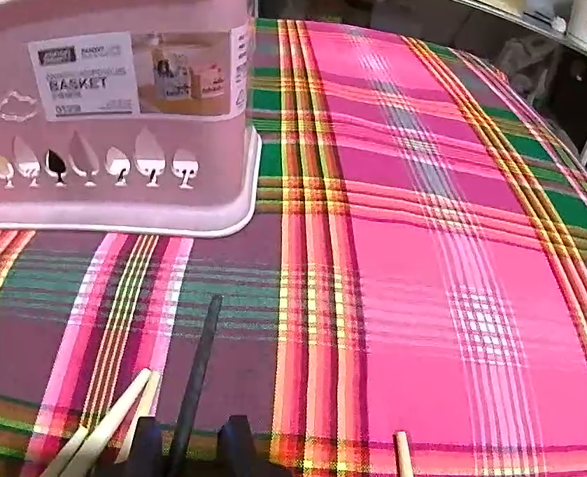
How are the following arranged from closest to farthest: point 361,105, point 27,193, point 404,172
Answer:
point 27,193 → point 404,172 → point 361,105

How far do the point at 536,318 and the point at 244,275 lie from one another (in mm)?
131

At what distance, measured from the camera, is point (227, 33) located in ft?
0.42

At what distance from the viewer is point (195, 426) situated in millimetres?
118

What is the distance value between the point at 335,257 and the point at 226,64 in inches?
3.40

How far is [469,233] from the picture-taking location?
203mm

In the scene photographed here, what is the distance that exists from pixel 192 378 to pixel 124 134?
0.09 meters

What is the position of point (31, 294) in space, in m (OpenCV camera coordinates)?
(-0.102, 0.019, 0.145)

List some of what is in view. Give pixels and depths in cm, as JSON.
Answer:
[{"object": "black chopstick", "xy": [196, 380], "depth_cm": 13.0}]

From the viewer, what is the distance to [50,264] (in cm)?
15.8

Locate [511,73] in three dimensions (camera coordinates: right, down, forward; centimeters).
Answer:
(74.8, -57.0, 123.3)

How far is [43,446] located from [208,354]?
6.3 cm

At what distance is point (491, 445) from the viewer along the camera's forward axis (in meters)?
0.12

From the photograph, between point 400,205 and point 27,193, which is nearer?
point 27,193

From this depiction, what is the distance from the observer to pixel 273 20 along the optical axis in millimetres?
461

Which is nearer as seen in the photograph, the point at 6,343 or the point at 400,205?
the point at 6,343

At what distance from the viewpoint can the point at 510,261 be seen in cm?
19.4

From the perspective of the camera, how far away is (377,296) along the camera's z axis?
165 mm
